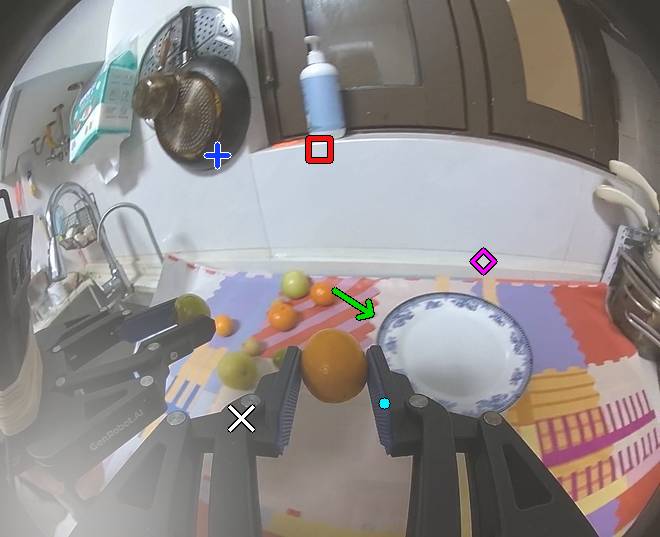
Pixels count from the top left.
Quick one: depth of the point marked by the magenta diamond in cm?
About 38.2 centimeters
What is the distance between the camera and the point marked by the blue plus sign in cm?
About 36.1 centimeters
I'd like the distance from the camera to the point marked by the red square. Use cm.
About 35.0 centimeters
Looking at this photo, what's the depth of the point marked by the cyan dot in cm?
About 7.5 centimeters
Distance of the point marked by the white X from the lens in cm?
About 6.5 centimeters
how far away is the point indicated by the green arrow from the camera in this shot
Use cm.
About 38.1 centimeters
